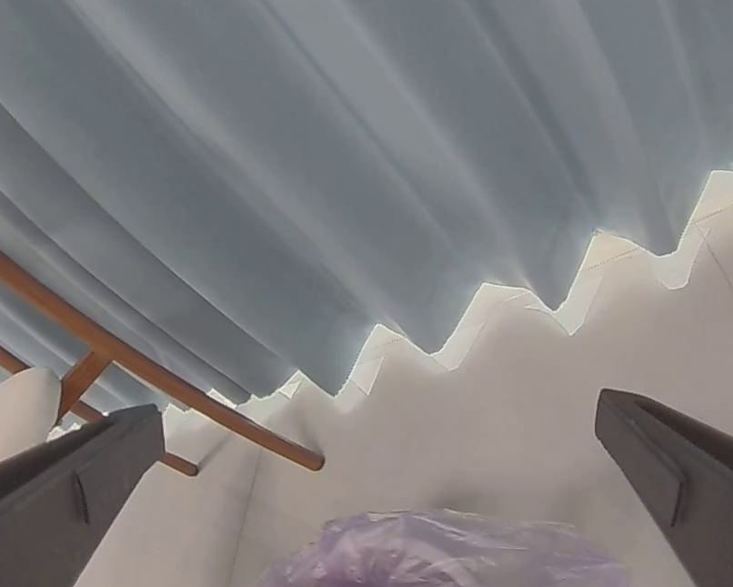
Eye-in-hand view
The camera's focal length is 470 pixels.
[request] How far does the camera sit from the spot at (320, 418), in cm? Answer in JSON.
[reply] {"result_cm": 84.5}
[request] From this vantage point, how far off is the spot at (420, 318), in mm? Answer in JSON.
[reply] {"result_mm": 700}
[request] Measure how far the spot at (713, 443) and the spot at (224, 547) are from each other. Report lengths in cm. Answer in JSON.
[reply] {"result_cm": 88.1}
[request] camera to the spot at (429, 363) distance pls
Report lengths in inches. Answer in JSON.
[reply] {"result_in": 30.2}
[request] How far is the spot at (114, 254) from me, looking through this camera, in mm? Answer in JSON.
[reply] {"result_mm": 700}
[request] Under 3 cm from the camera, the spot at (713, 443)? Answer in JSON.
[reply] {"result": false}
